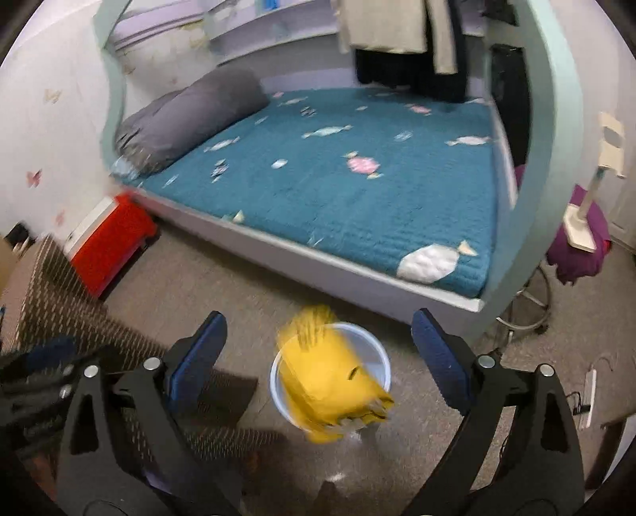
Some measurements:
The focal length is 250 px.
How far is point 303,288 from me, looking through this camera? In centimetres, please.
92.1 centimetres.
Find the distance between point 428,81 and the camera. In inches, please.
33.5 inches.
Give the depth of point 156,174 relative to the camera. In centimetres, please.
96.8 centimetres.
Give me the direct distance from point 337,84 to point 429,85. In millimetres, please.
677 millimetres.
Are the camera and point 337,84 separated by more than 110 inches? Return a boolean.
False
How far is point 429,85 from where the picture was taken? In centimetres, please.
86.5 centimetres.
